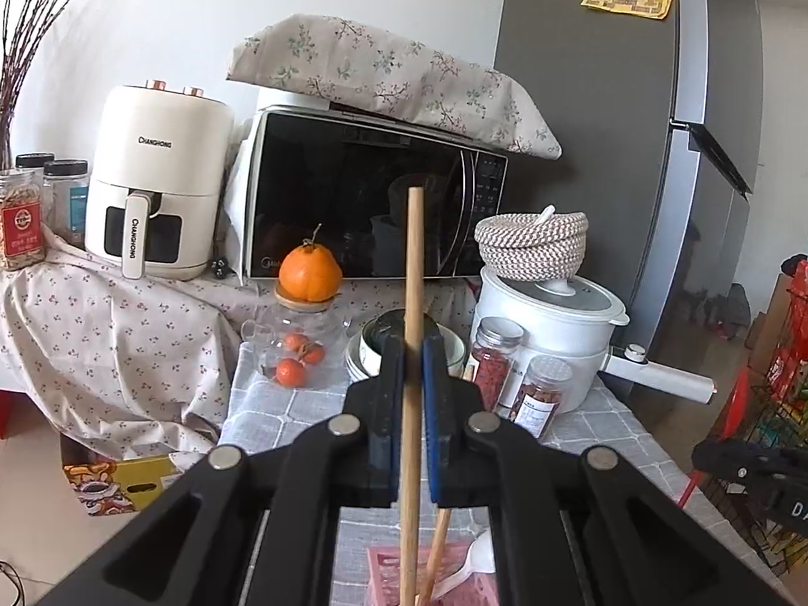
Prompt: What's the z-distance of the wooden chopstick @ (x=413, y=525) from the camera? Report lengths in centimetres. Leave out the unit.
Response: 11.2

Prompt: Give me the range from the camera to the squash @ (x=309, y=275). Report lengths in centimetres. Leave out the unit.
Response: 45.4

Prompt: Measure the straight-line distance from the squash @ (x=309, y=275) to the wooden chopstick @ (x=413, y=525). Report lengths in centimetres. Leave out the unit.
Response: 37.1

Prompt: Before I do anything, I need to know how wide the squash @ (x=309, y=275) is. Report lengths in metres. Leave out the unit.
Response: 0.075

